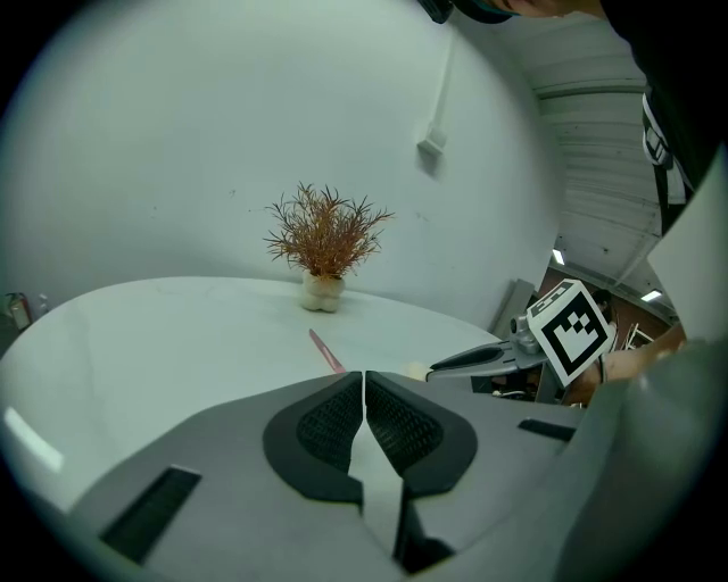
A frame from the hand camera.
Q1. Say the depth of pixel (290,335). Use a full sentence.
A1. In camera coordinates, pixel (290,335) has a depth of 27.6 centimetres.

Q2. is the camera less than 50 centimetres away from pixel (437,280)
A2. No.

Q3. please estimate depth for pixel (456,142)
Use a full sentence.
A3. Pixel (456,142) is at a depth of 51.1 centimetres.

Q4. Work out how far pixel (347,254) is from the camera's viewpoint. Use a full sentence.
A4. Pixel (347,254) appears at a camera distance of 35.0 centimetres.

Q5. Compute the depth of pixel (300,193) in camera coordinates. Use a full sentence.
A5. The depth at pixel (300,193) is 42.0 centimetres.

